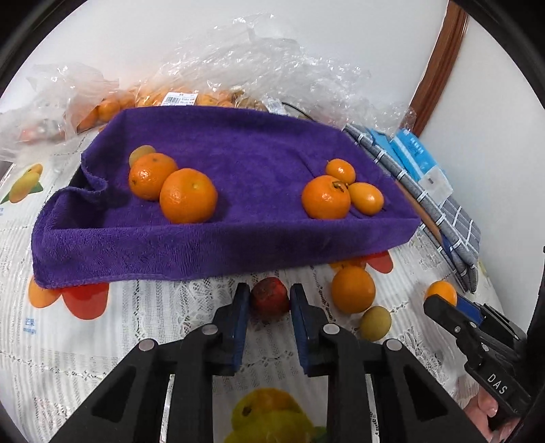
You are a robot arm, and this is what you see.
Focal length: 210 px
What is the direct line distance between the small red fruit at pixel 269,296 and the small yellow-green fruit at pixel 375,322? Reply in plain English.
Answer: 74 millimeters
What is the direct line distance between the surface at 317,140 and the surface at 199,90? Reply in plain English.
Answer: 205 millimeters
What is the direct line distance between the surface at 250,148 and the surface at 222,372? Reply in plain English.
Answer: 231 millimeters
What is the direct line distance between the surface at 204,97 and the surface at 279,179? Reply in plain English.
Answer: 193 millimeters
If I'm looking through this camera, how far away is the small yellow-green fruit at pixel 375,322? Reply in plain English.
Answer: Approximately 117 millimeters.
